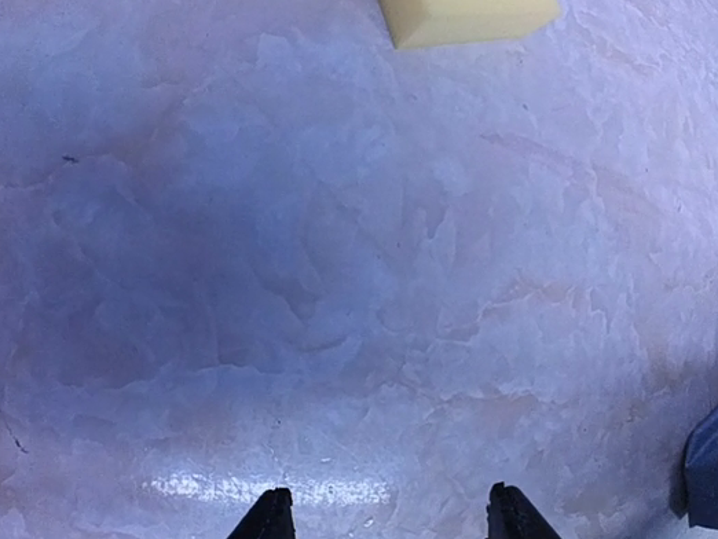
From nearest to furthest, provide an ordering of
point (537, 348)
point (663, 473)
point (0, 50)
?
point (0, 50) < point (537, 348) < point (663, 473)

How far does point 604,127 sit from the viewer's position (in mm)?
220

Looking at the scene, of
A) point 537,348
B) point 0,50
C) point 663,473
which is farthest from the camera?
point 663,473

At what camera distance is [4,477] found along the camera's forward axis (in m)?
0.129

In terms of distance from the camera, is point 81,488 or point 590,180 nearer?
point 81,488

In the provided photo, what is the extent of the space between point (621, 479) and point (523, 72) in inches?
8.65

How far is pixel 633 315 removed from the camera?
22.5 centimetres

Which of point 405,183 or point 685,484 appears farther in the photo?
point 685,484

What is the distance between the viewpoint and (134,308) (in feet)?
0.486

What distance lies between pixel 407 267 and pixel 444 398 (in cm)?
5.4

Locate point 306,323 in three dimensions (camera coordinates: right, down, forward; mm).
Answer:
(-18, 19, 168)

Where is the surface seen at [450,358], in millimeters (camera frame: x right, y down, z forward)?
(36, 35, 187)

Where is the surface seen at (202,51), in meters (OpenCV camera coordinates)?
(-0.056, -0.077, 0.156)

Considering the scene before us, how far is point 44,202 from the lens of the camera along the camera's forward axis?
138mm

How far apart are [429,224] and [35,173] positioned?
14.5 cm

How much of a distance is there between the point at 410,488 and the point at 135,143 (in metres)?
0.164

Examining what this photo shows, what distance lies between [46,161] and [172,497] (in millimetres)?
123

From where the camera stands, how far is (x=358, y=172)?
175mm

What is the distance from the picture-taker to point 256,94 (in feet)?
0.533

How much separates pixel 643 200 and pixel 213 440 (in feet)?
0.776

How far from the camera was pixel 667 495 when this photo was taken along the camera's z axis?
0.242m

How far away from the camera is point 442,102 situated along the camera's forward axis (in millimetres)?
187

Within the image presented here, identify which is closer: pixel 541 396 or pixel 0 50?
pixel 0 50
